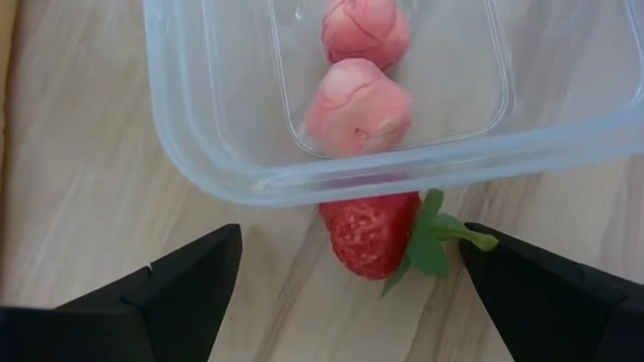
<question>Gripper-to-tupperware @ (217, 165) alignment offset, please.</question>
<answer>Left: 2.0 inches; up: 0.8 inches.</answer>
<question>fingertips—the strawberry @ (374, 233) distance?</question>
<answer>0.9 inches.</answer>
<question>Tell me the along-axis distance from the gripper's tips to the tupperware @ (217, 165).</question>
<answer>0.8 inches.</answer>
